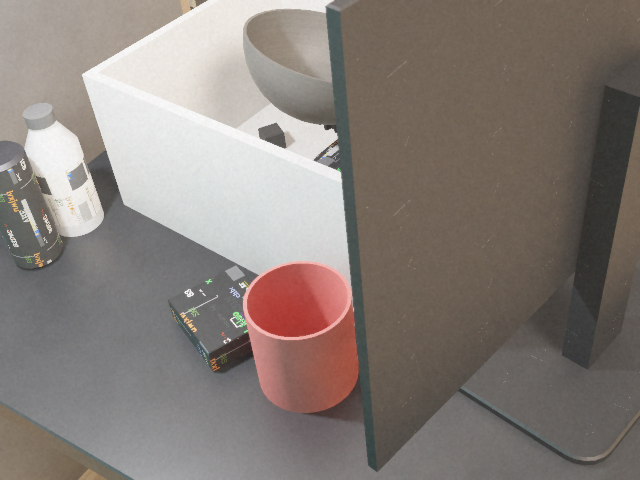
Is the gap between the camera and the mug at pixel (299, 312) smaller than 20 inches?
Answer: no
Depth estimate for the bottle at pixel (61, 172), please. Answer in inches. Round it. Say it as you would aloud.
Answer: thirty-four inches
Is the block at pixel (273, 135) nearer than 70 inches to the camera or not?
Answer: yes
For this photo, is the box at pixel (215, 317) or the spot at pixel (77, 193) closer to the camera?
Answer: the box at pixel (215, 317)
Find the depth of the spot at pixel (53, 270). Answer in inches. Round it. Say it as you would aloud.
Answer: thirty-four inches
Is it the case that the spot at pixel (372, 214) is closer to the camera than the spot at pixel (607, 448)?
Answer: yes
